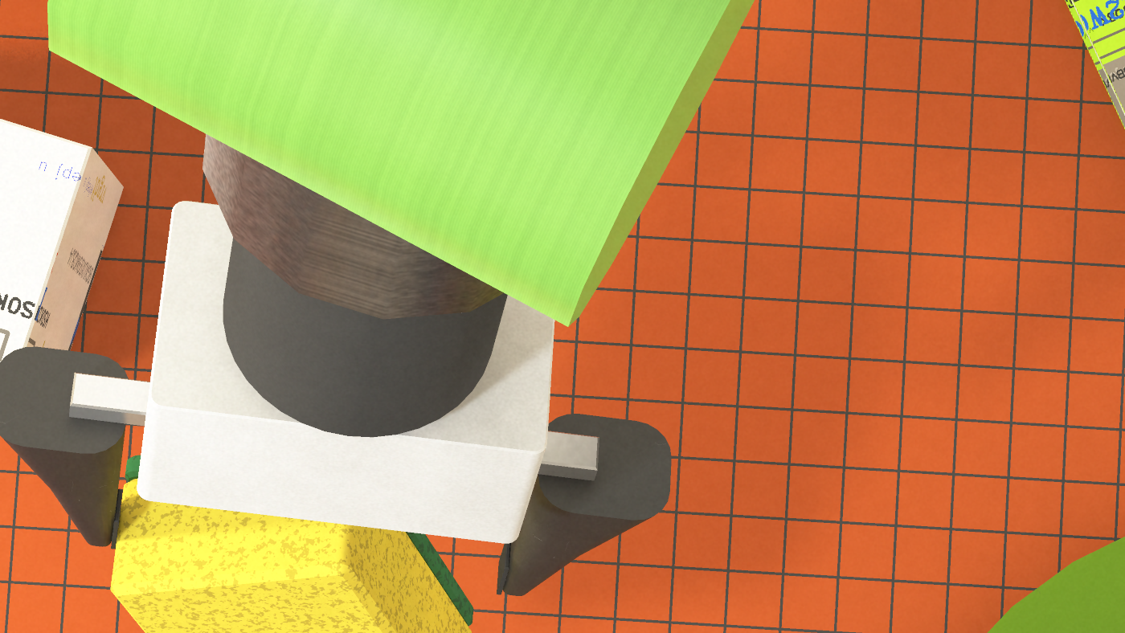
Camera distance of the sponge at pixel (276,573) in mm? 904 mm
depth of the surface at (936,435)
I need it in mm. 1106 mm
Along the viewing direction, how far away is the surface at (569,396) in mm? 1107 mm
